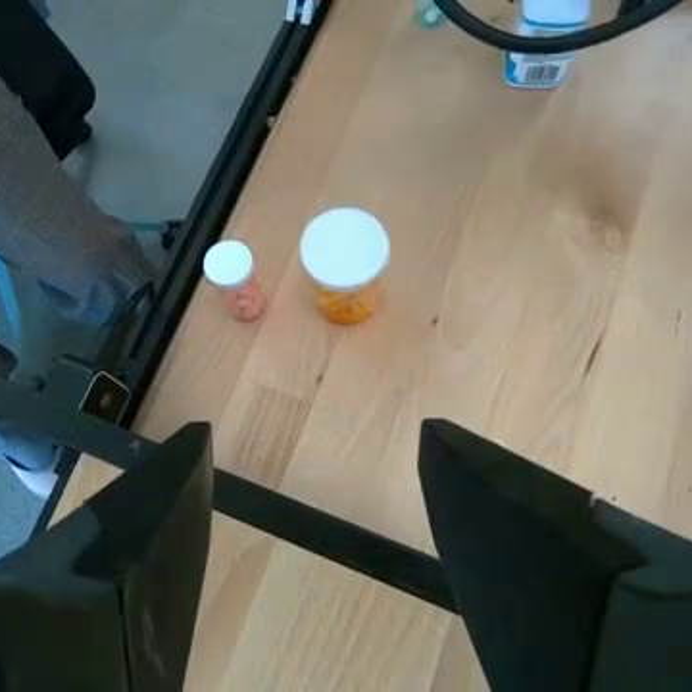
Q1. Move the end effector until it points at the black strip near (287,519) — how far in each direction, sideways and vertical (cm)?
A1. 0.5 left and 4.8 down

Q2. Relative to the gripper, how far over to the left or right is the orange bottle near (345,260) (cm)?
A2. 2.8 right

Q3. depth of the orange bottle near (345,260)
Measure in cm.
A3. 31.4

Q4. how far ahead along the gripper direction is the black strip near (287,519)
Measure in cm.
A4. 4.6

